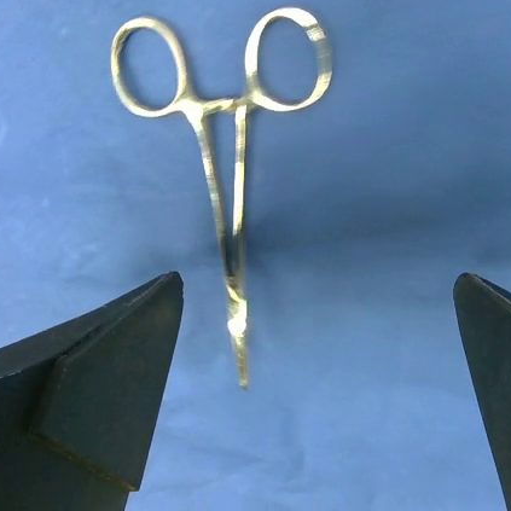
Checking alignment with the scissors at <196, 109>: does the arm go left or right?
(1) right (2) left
(2) left
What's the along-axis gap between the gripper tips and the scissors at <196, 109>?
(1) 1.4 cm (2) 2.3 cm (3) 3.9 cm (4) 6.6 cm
(3) 3.9 cm
